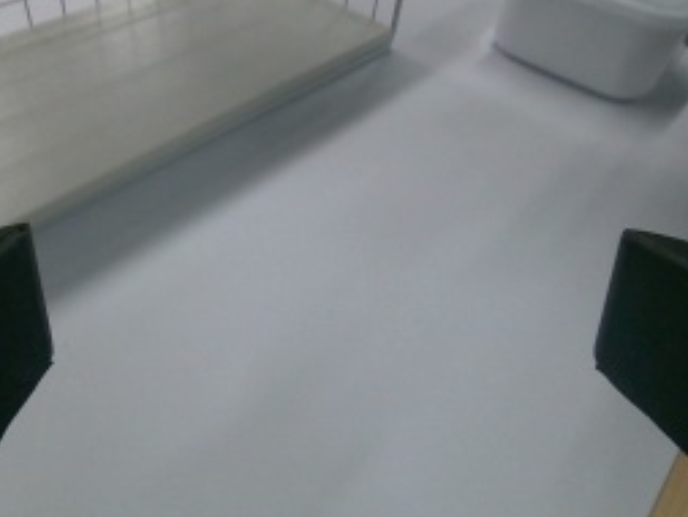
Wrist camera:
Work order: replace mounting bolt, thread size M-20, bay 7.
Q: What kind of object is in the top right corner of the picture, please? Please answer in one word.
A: Container
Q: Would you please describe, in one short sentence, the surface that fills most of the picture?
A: It is a smooth, plain, pale grey or white surface.
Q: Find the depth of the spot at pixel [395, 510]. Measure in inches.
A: 8.0
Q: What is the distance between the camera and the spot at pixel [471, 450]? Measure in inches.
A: 8.8
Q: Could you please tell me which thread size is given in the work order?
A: Thread size M-20
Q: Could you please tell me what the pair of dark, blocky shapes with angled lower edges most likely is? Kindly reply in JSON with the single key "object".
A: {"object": "gripper fingers"}
